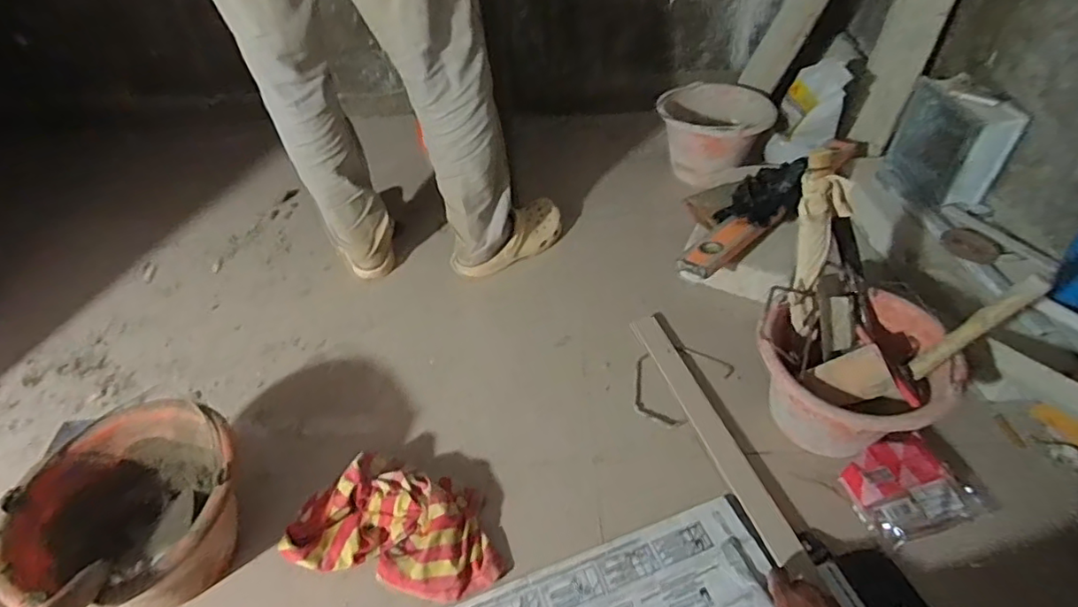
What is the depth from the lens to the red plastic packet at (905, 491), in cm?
79.2
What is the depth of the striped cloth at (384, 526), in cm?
76.0
